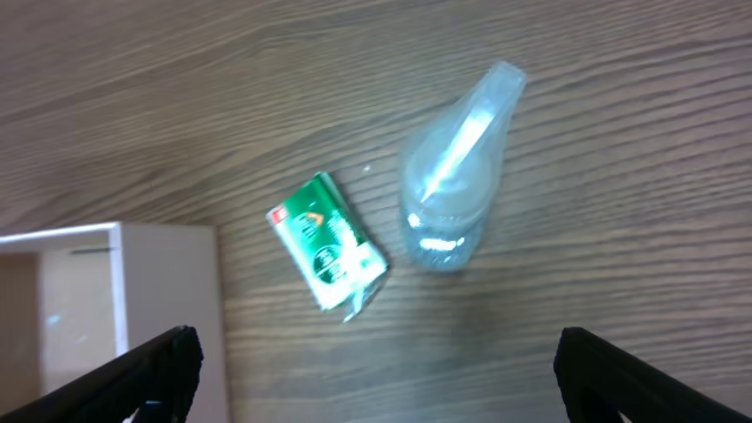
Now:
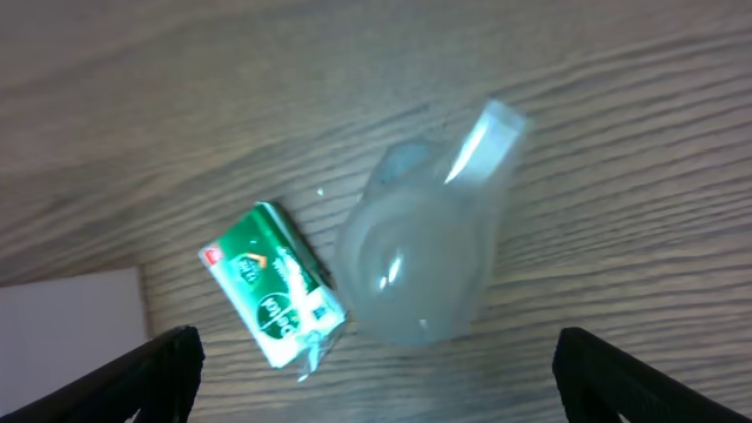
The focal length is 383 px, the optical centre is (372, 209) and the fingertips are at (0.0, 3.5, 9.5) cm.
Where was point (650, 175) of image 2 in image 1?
[653, 159]
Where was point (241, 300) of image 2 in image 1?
[300, 251]
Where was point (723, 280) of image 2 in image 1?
[719, 251]
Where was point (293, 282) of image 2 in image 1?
[344, 237]
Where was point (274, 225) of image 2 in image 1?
[330, 190]
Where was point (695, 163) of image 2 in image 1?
[694, 149]
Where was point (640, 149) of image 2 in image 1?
[644, 137]
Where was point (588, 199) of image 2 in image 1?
[597, 178]
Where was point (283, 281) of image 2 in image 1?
[336, 236]
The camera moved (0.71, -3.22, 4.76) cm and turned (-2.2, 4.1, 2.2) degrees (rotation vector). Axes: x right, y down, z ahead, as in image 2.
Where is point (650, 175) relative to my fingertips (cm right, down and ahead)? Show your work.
Same point in image 1: (653, 159)
Lens distortion: small
With the camera's turn undone = (653, 159) rotated by (2.2, -4.1, -2.2) degrees = (612, 137)
Parallax in x = 612 - 650 = -38 px
Pixels from centre = 612 - 372 = 240 px
Depth = (focal length * move right - pixels from centre * move ahead) / parallax = (383 * 0.71 - 240 * 4.76) / (-38) = (271.93 - 1142.4) / (-38) = -870.47 / (-38) = 22.9 cm
Right of the camera ~ 16.9 cm
Down from the camera ~ -2.1 cm
From the fingertips = (right, down, depth) - fingertips = (16.9, -2.1, 22.9) - (0.0, 3.5, 9.5) = (16.9, -5.6, 13.4) cm
Between the fingers? no
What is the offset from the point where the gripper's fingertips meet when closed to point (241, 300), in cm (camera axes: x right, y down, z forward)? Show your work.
Same point in image 1: (300, 251)
Lens distortion: small
With the camera's turn undone = (300, 251) rotated by (2.2, -4.1, -2.2) degrees = (273, 240)
Parallax in y = 240 - 300 = -60 px
Pixels from centre = 240 - 209 = 31 px
Depth = (focal length * move down - pixels from centre * move ahead) / parallax = (383 * (-3.22) - 31 * 4.76) / (-60) = (-1233.26 - 147.56) / (-60) = -1380.82 / (-60) = 23.0 cm
Right of the camera = (x - centre x) * depth / focal length = (241 - 372) * 23.0 / 383 = -7.9 cm
Down from the camera = (y - centre y) * depth / focal length = (300 - 209) * 23.0 / 383 = 5.5 cm
From the fingertips = (right, down, depth) - fingertips = (-7.9, 5.5, 23.0) - (0.0, 3.5, 9.5) = (-7.9, 2.0, 13.5) cm
Between the fingers? no
